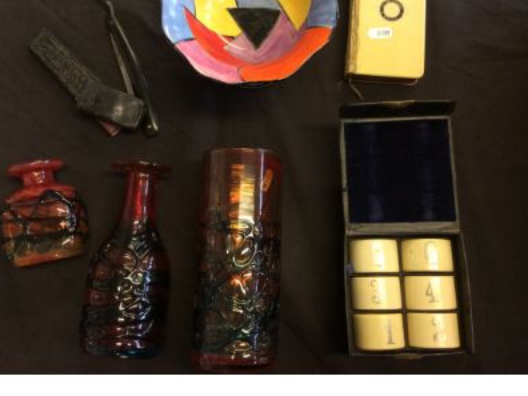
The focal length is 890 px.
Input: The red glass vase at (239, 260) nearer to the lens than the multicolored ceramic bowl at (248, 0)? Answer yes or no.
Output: yes
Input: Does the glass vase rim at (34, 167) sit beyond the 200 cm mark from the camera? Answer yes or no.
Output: no
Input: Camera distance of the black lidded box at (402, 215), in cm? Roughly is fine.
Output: roughly 94 cm
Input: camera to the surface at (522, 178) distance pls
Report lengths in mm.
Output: roughly 1004 mm
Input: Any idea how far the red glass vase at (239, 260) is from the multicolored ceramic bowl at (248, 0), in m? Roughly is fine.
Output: roughly 0.32 m
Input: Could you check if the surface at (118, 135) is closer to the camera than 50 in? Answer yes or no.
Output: yes
